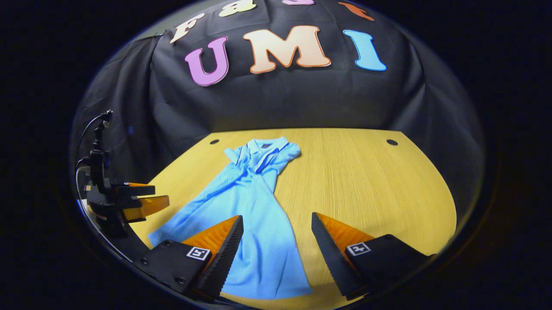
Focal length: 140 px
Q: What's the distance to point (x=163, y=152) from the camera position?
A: about 28.8 in
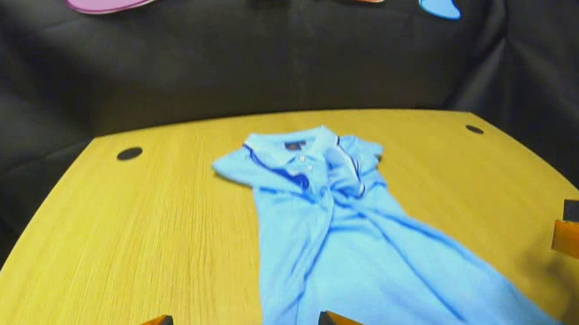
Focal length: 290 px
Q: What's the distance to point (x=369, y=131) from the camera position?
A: about 22.1 in
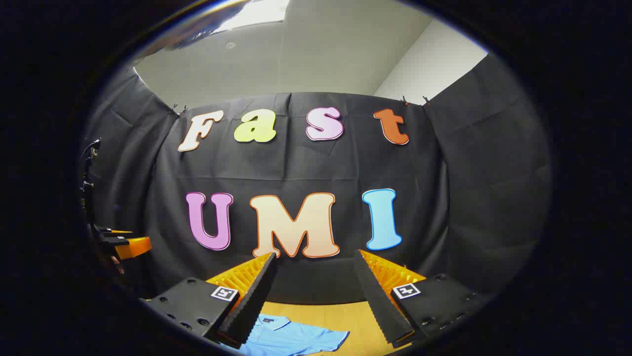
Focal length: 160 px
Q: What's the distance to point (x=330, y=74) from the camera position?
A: about 82.5 in
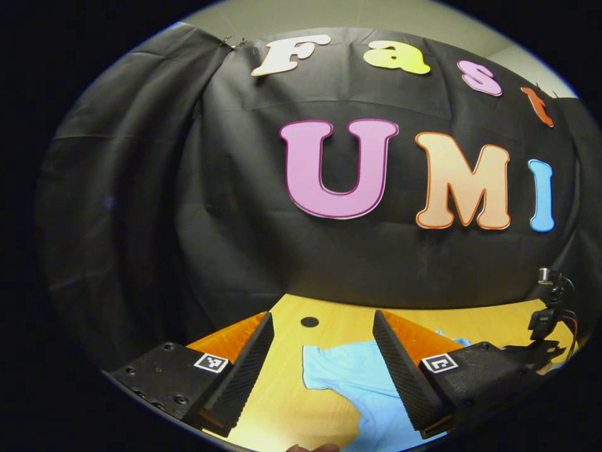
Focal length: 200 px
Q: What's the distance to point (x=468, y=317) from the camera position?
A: about 15.4 in
